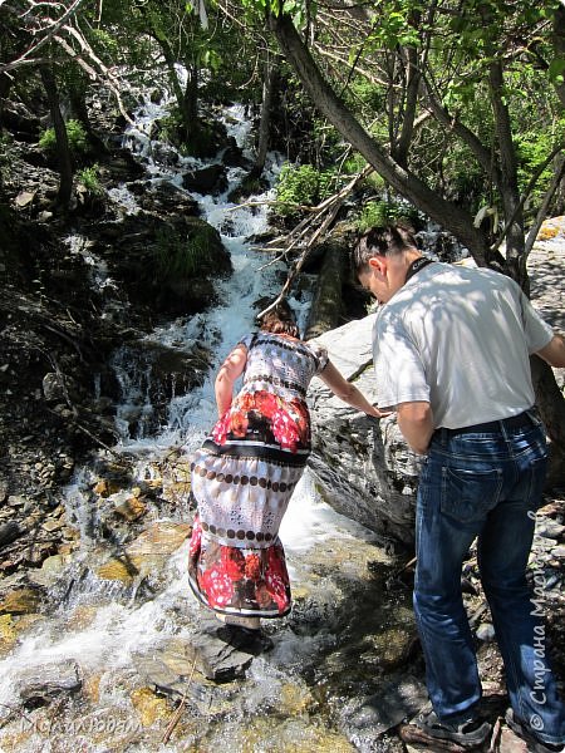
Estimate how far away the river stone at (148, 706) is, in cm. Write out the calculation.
Opposite edges: (138, 687), (155, 723)
Real span ≈ 20.5 cm
Span in the image = √((155 − 138)² + (723 − 687)²) = 40 px
Focal length ≈ 590 px
Depth = focal length × real span ÷ span in the image = 590 × 20.5 ÷ 40 = 302.4 cm
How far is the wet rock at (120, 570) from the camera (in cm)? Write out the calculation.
Opposite edges: (98, 566), (138, 574)
Real span ≈ 31.3 cm
Span in the image = √((138 − 98)² + (574 − 566)²) = 41 px
Depth = focal length × real span ÷ span in the image = 590 × 31.3 ÷ 41 = 450.4 cm
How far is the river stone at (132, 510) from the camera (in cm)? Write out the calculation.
Opposite edges: (121, 517), (142, 502)
Real span ≈ 24.2 cm
Span in the image = √((142 − 121)² + (517 − 502)²) = 26 px
Depth = focal length × real span ÷ span in the image = 590 × 24.2 ÷ 26 = 549.2 cm
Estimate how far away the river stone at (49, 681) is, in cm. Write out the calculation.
Opposite edges: (16, 688), (81, 675)
Real span ≈ 36.2 cm
Span in the image = √((81 − 16)² + (688 − 675)²) = 66 px
Depth = focal length × real span ÷ span in the image = 590 × 36.2 ÷ 66 = 323.6 cm
